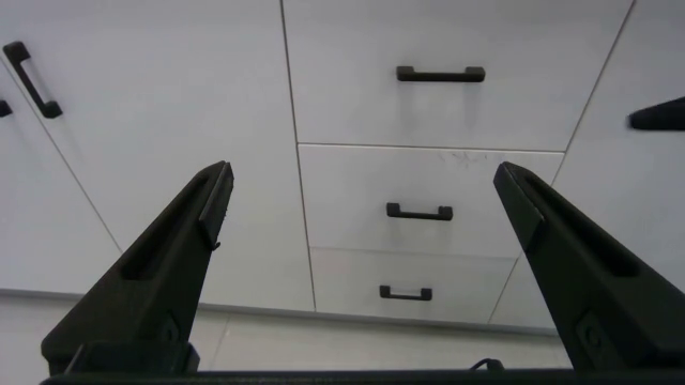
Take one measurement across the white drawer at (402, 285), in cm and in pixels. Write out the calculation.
Real size ≈ 36.2 cm
Opposite edges: (314, 281), (501, 291)
Size in the image = √((501 − 314)² + (291 − 281)²) = 187 px
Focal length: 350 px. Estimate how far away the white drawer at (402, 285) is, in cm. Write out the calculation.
Distance from the camera = focal length × real size ÷ size in the image = 350 × 36.2 ÷ 187 = 67.8 cm
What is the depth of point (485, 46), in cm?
40.0
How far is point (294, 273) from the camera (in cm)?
68.1
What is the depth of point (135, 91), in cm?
46.7
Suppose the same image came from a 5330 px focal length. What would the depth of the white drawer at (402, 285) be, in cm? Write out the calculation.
Distance from the camera = focal length × real size ÷ size in the image = 5330 × 36.2 ÷ 187 = 1031.8 cm
